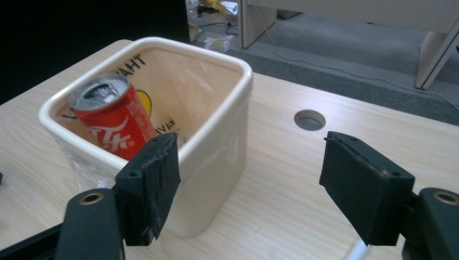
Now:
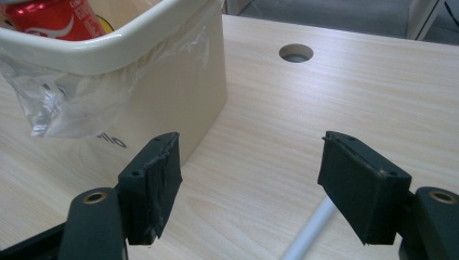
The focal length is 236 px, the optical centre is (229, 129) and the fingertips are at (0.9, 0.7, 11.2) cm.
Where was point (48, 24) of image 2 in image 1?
[108, 123]
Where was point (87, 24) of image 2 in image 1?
[137, 118]
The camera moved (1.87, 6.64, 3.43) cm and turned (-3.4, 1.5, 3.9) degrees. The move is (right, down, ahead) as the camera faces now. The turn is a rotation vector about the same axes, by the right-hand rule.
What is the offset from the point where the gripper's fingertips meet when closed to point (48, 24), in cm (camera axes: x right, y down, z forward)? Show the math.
In image 1: (108, 123)
Lens distortion: small
With the camera's turn undone = (108, 123) rotated by (3.4, -1.5, -3.9) degrees = (99, 117)
Shift in y = 117 - 24 = 93 px
Pixels from centre = 117 - 129 = -12 px
Depth = (focal length × move down - pixels from centre × move ahead) / shift = (236 × 6.64 - (-12) × 3.43) / 93 = (1567.04 - (-41.16)) / 93 = 1608.2 / 93 = 17.3 cm
Right of the camera ≈ -13.4 cm
Down from the camera ≈ -7.8 cm
From the fingertips = (right, down, depth) - fingertips = (-13.4, -7.8, 17.3) - (0.9, 0.7, 11.2) = (-14.3, -8.5, 6.1) cm
Is that point where the fingertips would close? no
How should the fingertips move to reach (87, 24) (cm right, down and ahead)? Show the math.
In image 1: (137, 118)
Lens distortion: small
With the camera's turn undone = (137, 118) rotated by (3.4, -1.5, -3.9) degrees = (128, 110)
Shift in y = 110 - 24 = 86 px
Pixels from centre = 110 - 129 = -19 px
Depth = (focal length × move down - pixels from centre × move ahead) / shift = (236 × 6.64 - (-19) × 3.43) / 86 = (1567.04 - (-65.17)) / 86 = 1632.21 / 86 = 19.0 cm
Right of the camera = (x - centre x) × depth / focal length = (87 - 229) × 19.0 / 236 = -11.4 cm
Down from the camera = (y - centre y) × depth / focal length = (24 - 129) × 19.0 / 236 = -8.5 cm
From the fingertips = (right, down, depth) - fingertips = (-11.4, -8.5, 19.0) - (0.9, 0.7, 11.2) = (-12.3, -9.2, 7.8) cm
Is that point where the fingertips would close? no
